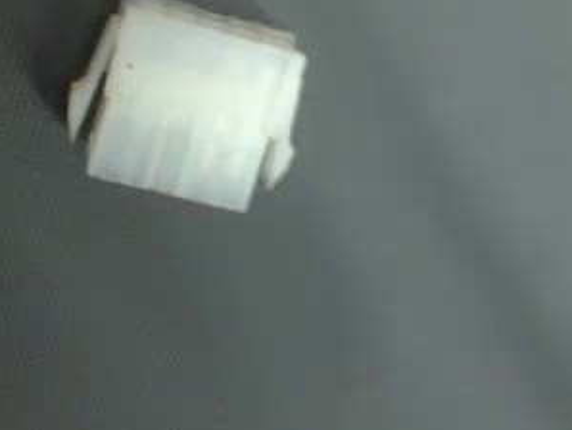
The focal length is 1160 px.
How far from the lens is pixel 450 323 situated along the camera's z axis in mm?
189

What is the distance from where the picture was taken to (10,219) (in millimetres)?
169

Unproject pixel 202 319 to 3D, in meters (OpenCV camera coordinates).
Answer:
(-0.013, 0.016, 0.181)

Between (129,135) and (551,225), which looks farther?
(551,225)

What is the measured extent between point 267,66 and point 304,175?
0.085 feet

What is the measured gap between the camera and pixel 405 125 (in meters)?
0.173

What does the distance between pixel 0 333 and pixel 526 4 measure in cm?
9.2

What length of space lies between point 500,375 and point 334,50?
0.065 metres

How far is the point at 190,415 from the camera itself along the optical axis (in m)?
0.189

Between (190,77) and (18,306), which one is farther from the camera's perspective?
(18,306)

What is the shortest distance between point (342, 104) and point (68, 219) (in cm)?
4.3

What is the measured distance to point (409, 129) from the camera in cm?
17.3

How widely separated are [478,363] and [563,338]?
15 mm

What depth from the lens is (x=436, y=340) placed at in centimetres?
19.0

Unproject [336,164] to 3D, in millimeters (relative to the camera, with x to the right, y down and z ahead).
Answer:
(8, -8, 173)

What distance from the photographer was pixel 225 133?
0.155m

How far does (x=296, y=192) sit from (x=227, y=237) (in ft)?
0.041

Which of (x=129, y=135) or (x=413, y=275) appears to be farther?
(x=413, y=275)

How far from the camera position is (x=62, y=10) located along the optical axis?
157 mm

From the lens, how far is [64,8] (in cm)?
15.7

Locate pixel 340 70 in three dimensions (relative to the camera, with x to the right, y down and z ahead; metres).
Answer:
(0.008, -0.021, 0.167)
